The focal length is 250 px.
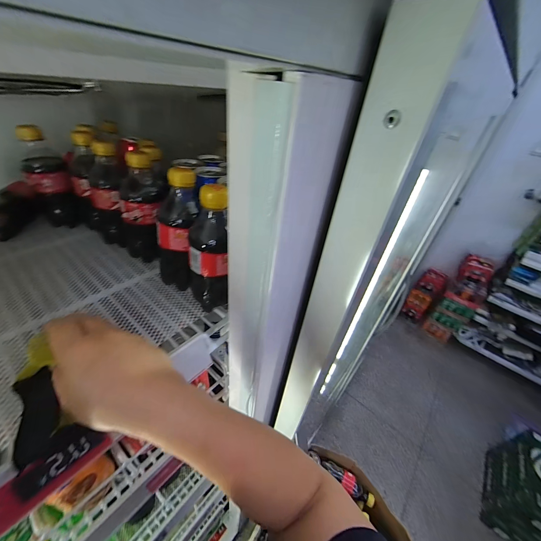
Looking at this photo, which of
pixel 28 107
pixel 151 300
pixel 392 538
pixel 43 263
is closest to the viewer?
pixel 151 300

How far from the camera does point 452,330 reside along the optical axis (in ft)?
7.192

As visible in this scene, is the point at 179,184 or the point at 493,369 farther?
the point at 493,369

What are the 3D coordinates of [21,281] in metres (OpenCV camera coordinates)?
(-0.346, 0.015, 0.342)

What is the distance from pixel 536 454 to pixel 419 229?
5.509 feet

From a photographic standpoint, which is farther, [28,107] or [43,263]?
[28,107]

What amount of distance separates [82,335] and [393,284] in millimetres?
817

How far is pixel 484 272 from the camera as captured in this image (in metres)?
1.905

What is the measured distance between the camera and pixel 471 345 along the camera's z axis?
2.165 metres

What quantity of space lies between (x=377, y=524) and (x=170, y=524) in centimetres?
59.3

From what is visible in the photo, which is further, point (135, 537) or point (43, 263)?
point (135, 537)

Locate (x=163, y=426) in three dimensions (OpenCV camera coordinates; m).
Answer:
(-0.083, 0.122, 0.192)

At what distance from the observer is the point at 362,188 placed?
0.528ft

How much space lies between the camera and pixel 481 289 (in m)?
1.944

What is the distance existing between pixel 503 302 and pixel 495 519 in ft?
4.570

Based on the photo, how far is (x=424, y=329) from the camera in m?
2.352

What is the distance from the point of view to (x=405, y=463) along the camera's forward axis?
5.014 feet

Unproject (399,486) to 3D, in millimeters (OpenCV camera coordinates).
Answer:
(760, 1271, 1451)

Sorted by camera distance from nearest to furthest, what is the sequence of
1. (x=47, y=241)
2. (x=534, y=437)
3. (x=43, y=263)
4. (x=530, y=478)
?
1. (x=43, y=263)
2. (x=47, y=241)
3. (x=530, y=478)
4. (x=534, y=437)

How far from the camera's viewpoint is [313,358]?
0.271 meters

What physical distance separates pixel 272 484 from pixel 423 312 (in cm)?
254.3

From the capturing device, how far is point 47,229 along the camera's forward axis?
447 mm

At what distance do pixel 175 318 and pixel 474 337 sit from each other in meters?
2.687
